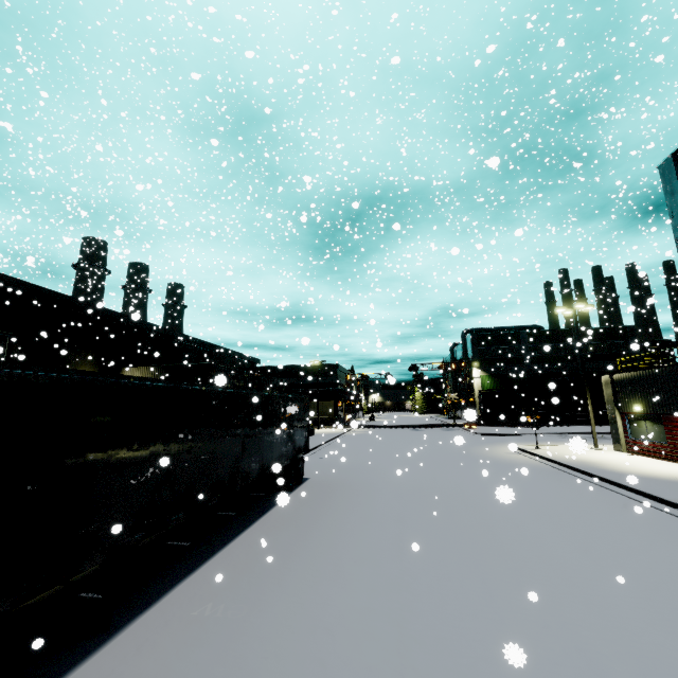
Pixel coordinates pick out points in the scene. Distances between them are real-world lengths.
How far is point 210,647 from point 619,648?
585 centimetres

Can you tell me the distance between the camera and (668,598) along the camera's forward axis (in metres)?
6.00

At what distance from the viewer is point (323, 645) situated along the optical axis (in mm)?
4980

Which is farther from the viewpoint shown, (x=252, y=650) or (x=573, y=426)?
(x=573, y=426)

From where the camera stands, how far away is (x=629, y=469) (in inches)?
626

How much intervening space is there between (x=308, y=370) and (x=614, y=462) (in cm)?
4859

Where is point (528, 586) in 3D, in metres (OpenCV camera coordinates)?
(3.61, 4.72, 6.47)

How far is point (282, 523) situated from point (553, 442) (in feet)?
93.6

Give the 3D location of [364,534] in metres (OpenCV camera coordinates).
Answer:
(0.71, 5.34, 9.27)

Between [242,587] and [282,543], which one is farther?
[282,543]

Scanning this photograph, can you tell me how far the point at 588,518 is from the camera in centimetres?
1016

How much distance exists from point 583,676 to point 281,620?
4.27m

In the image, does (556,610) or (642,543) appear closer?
(556,610)

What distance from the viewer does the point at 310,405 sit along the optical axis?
5603cm

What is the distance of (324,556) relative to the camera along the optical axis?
26.0ft

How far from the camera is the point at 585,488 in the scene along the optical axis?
1364 cm

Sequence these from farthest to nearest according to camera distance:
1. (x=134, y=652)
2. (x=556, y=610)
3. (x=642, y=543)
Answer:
1. (x=642, y=543)
2. (x=556, y=610)
3. (x=134, y=652)

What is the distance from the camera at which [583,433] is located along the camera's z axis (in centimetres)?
3544

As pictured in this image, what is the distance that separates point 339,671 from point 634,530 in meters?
9.30

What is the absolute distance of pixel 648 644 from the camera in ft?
15.9

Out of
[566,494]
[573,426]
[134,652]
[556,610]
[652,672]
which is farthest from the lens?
[573,426]

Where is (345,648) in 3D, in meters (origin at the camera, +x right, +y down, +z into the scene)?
(0.10, 4.46, 4.88)

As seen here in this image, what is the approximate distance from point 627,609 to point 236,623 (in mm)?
6516
